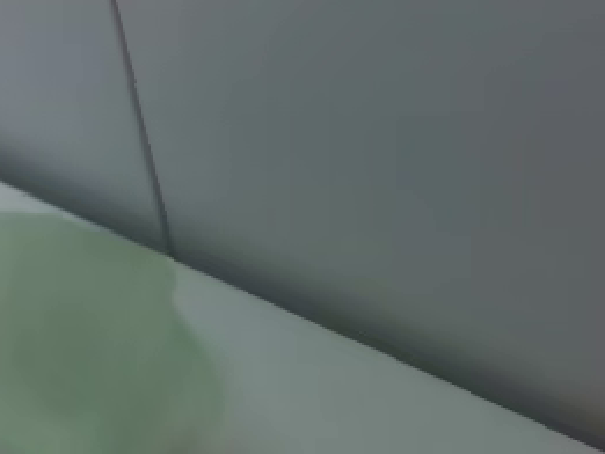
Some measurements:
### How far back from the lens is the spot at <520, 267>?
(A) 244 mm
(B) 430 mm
B

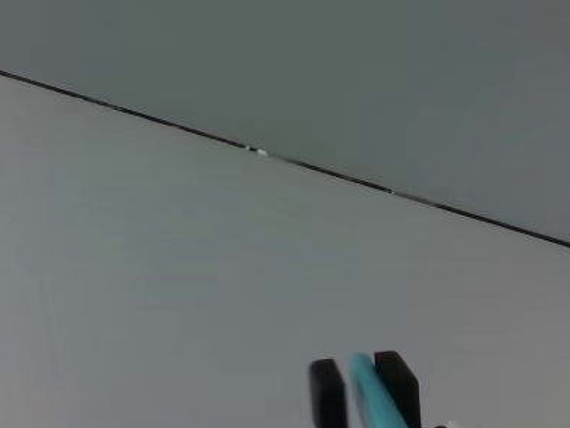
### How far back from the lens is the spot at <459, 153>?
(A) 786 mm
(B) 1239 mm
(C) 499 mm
A

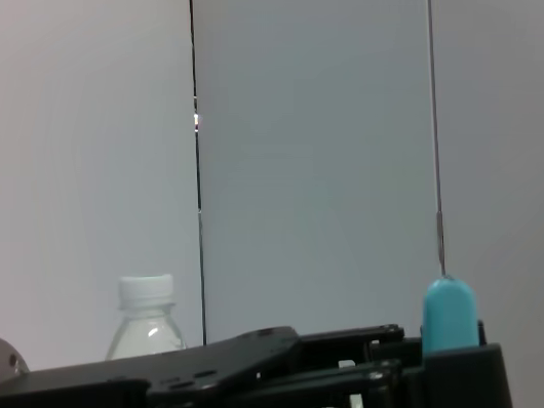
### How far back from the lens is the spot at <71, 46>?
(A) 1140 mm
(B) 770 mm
B

